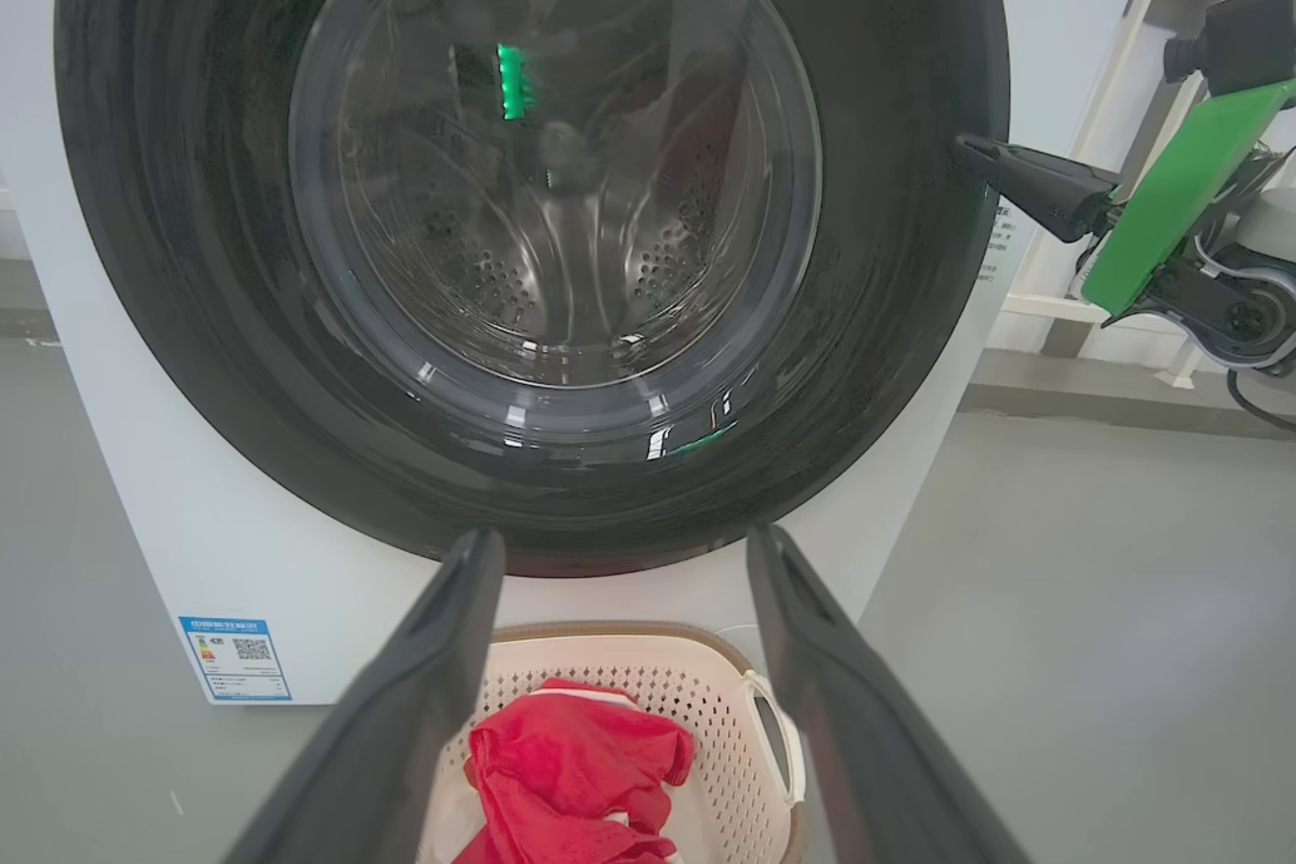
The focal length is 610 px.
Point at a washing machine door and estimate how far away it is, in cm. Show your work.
Location: (883, 312)
Edge pixels: (115, 289), (969, 289)
Size in the image = 969 - 115 = 854 px
Actual size ~ 46.0 cm
Distance = focal length * actual size / size in the image = 610 * 46.0 / 854 = 32.9 cm
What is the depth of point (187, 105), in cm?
27.7
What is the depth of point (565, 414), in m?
0.444
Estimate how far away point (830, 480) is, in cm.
42.6
